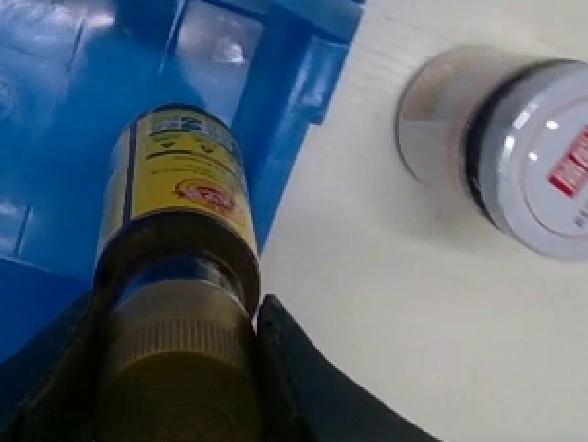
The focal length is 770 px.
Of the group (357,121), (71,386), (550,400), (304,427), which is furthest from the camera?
(550,400)

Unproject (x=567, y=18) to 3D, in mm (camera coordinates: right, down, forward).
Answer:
(112, -84, 328)

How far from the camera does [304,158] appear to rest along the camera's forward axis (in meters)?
0.322

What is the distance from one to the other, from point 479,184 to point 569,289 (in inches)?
5.46

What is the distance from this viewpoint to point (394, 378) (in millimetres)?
359

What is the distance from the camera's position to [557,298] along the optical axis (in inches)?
14.34

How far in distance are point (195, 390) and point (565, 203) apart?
6.53 inches

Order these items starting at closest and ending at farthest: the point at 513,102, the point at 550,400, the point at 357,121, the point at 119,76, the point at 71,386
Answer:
the point at 71,386, the point at 513,102, the point at 119,76, the point at 357,121, the point at 550,400

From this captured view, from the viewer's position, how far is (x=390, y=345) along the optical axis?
35.4cm

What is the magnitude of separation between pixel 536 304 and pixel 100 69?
22.2 cm

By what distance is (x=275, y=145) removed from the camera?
0.263 metres

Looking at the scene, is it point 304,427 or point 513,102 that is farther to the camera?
point 513,102

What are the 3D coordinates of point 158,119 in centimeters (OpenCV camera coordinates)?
(-3.8, -2.8, 20.9)

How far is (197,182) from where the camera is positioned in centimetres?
16.6

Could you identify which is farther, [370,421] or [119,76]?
[119,76]

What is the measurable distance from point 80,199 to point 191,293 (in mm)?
193

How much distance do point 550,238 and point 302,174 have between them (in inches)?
4.36

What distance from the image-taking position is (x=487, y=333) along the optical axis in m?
0.362

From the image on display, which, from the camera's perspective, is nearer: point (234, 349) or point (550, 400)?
point (234, 349)

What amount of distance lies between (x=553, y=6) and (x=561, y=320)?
142mm

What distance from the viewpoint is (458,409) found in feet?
1.215

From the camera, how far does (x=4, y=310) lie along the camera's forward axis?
26.8 centimetres

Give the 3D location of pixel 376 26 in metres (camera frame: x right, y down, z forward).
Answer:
(0.033, -0.079, 0.313)
